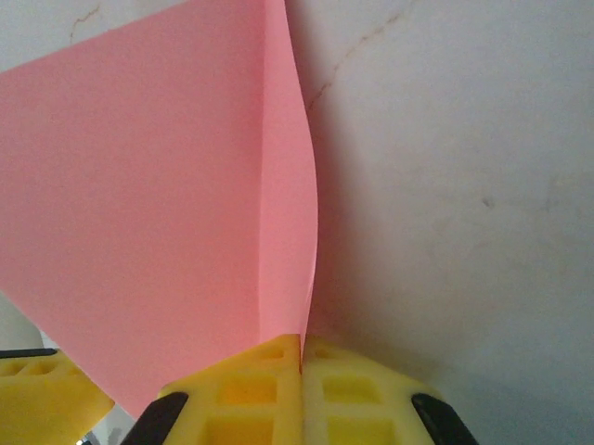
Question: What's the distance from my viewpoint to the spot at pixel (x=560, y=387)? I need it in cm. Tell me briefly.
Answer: Roughly 6.0 centimeters.

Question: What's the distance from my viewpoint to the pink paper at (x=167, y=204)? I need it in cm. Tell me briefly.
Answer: Roughly 11.0 centimeters.

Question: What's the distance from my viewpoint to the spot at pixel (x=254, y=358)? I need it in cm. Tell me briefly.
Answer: Roughly 7.7 centimeters.

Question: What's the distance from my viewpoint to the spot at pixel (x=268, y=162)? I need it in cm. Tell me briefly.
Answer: Roughly 9.7 centimeters.

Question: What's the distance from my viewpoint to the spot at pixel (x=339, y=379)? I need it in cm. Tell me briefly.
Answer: Roughly 7.1 centimeters.

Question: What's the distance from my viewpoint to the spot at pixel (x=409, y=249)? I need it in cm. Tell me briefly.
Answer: Roughly 7.4 centimeters.

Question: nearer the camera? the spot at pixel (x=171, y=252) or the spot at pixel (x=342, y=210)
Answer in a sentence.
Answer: The spot at pixel (x=342, y=210) is nearer the lens.

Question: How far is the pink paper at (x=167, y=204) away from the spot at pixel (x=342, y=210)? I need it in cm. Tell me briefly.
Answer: Around 5.6 centimeters, point to point.

